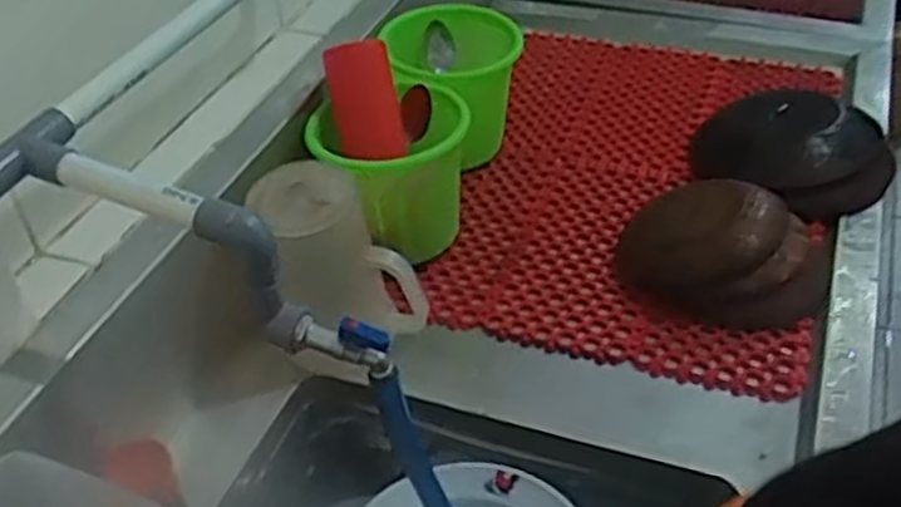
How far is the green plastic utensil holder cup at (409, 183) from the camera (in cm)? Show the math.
Edges: (413, 80), (413, 265)
Actual size ≈ 18.3 cm
Apparent size = 265 − 80 = 185 px
Focal length ≈ 920 px
Depth = focal length × actual size ÷ apparent size = 920 × 18.3 ÷ 185 = 91.0 cm
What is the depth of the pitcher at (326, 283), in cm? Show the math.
Edges: (299, 161), (366, 383)
Actual size ≈ 20.1 cm
Apparent size = √((366 − 299)² + (383 − 161)²) = 232 px
Depth = focal length × actual size ÷ apparent size = 920 × 20.1 ÷ 232 = 79.7 cm
